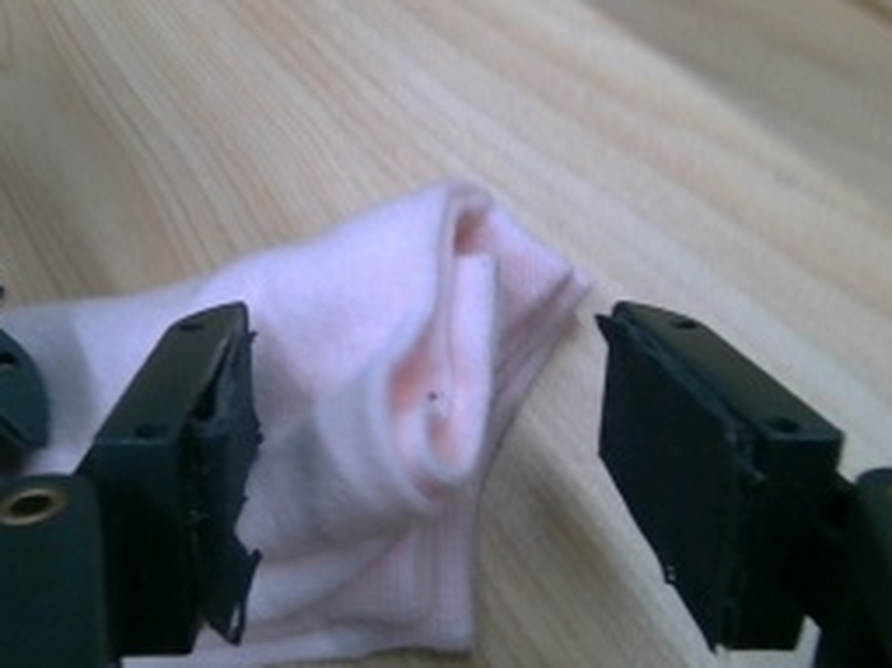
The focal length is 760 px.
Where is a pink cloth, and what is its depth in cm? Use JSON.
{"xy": [411, 309], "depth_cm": 9.1}
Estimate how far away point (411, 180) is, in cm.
15.2
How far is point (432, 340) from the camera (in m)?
0.090
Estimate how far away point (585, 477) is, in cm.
11.9
